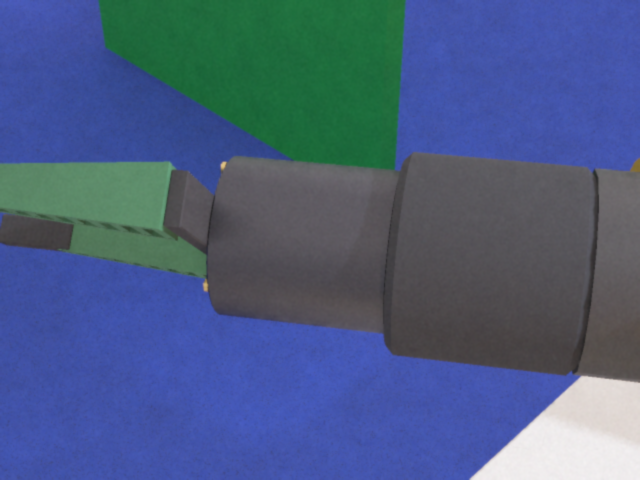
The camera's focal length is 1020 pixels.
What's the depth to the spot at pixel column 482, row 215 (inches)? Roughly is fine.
13in.
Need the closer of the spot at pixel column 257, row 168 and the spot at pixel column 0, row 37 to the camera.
The spot at pixel column 257, row 168.
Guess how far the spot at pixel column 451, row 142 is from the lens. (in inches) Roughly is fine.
79in.
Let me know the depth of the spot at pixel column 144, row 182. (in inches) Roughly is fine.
13in.
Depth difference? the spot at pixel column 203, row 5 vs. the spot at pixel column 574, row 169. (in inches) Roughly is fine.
62in.
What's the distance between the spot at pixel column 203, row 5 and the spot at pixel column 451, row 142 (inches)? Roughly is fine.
21in.
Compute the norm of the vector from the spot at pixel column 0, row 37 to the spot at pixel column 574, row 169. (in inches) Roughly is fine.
85in.
